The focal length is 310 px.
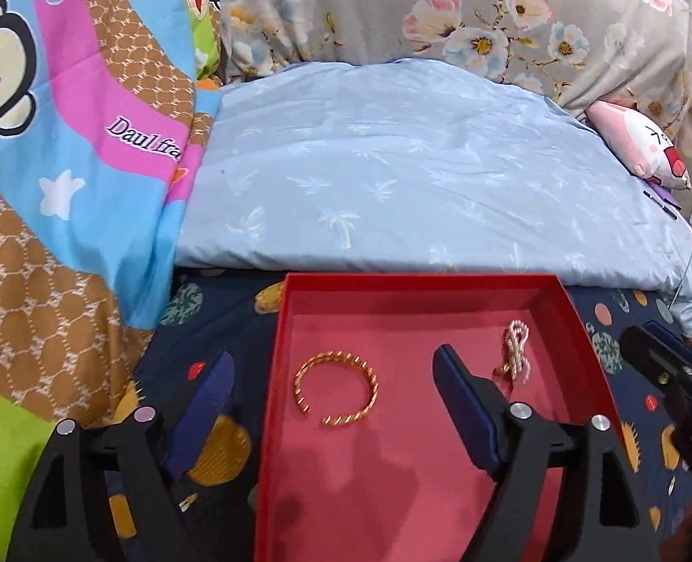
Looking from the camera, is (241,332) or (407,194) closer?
(241,332)

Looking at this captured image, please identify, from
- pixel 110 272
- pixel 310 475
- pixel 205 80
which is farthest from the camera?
pixel 205 80

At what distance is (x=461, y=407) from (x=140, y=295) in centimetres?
26.4

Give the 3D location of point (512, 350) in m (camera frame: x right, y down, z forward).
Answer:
(0.140, 0.059, 0.226)

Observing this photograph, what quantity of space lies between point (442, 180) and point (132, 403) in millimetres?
404

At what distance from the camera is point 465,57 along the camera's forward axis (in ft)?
2.394

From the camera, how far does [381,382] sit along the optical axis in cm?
21.9

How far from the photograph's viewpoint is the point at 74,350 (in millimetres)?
166

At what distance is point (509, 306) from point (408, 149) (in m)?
0.270

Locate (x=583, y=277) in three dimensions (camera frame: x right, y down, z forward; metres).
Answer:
(0.272, 0.001, 0.275)

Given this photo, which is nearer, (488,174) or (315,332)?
(315,332)

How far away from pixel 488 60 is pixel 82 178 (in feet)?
3.533

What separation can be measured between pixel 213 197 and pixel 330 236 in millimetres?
143

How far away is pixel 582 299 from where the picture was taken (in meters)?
0.281

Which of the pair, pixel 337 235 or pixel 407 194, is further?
pixel 407 194

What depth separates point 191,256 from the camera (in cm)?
26.3

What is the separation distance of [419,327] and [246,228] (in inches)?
7.06

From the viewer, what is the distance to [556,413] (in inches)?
7.71

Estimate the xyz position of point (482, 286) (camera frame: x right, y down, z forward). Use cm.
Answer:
(11.5, 0.6, 24.1)

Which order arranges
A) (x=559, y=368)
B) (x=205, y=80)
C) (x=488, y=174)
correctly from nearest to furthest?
(x=559, y=368)
(x=488, y=174)
(x=205, y=80)

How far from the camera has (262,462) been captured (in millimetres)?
134

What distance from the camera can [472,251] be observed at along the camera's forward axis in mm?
274

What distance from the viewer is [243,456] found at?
0.175 m
